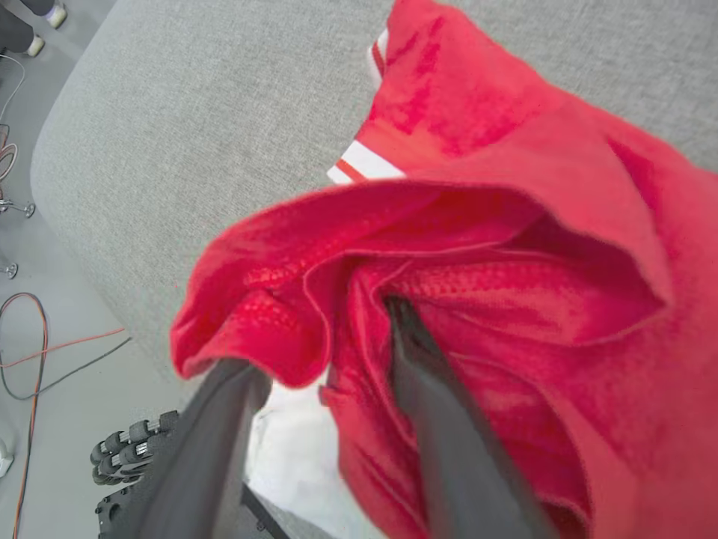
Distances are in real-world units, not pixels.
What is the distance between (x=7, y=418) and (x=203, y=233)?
1.166 meters

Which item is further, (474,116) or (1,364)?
(1,364)

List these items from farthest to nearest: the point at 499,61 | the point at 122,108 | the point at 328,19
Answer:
the point at 122,108 > the point at 328,19 > the point at 499,61

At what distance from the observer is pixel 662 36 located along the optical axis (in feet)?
0.400

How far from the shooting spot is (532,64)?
5.41 inches

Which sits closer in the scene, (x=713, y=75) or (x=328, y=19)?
(x=713, y=75)

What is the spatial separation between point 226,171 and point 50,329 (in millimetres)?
1033

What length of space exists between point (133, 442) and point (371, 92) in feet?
1.442

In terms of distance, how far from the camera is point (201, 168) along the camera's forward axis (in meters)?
0.207

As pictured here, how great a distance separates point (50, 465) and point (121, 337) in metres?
0.362

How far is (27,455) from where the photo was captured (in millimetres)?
808

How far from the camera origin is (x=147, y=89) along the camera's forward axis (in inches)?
10.08

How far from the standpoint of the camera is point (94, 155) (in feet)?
0.904

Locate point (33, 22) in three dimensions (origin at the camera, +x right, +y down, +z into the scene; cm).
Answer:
(-130.4, -99.7, 128.5)

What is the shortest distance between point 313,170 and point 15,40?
192.5 cm

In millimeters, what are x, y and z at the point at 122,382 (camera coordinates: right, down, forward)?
(-521, 249, 755)

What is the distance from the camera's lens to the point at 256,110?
7.72 inches

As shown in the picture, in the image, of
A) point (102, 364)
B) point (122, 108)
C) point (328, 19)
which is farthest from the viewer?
point (102, 364)

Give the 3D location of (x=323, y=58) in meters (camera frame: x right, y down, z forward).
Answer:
(-0.018, -0.106, 0.183)

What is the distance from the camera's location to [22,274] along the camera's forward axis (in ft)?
3.267

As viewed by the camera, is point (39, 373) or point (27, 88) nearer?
point (39, 373)

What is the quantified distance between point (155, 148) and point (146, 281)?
9.2 cm

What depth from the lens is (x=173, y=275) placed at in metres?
0.203
